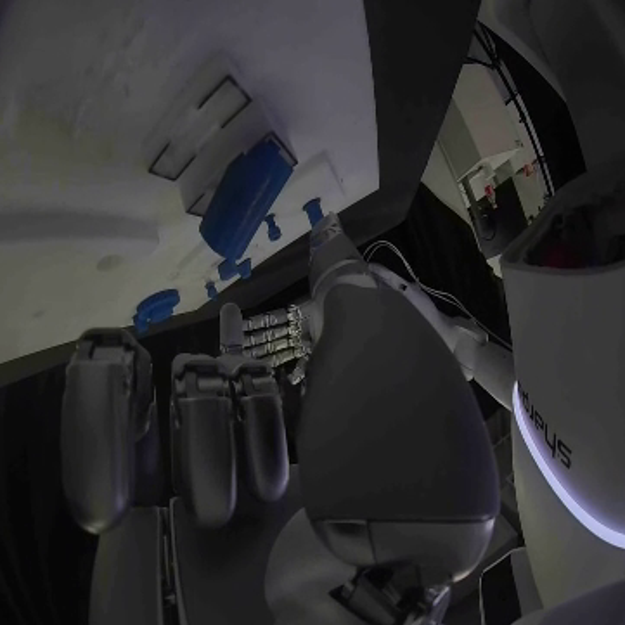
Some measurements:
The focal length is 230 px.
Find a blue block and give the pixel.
(244, 193)
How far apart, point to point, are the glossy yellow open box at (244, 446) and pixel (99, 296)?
I don't see a glossy yellow open box.
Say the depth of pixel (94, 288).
Roughly 134 millimeters.
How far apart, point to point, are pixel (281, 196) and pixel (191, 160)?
Roughly 102 millimeters.
